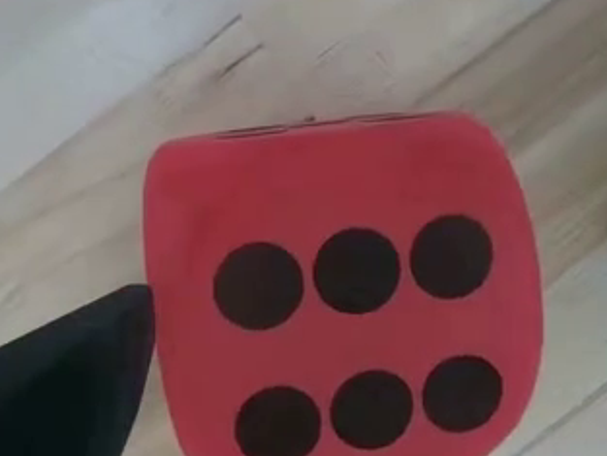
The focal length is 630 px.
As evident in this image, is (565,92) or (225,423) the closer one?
(225,423)

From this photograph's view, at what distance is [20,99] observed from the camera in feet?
0.592

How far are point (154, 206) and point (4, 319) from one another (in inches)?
3.96

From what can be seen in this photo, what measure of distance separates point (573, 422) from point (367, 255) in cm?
15.0

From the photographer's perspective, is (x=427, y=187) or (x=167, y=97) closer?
(x=427, y=187)

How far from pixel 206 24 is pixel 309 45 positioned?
0.101ft

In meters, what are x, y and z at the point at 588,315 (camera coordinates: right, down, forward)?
(0.100, 0.031, 0.215)

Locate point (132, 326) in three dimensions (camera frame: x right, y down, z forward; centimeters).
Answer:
(-2.6, 1.5, 9.8)

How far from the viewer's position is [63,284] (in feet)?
0.630

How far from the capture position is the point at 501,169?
4.75 inches

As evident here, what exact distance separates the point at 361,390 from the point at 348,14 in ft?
0.378

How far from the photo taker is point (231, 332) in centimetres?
11.7

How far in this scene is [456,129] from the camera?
0.390ft

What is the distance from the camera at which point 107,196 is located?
0.188 metres

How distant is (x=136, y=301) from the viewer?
100 millimetres

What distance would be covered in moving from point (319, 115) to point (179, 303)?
0.093 metres

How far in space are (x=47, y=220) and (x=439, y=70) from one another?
0.126 metres

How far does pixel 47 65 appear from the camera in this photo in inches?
7.06

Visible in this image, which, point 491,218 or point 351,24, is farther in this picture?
point 351,24

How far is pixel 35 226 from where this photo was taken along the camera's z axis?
18.8cm

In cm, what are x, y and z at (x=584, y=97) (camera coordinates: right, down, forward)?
(9.3, -4.3, 20.0)
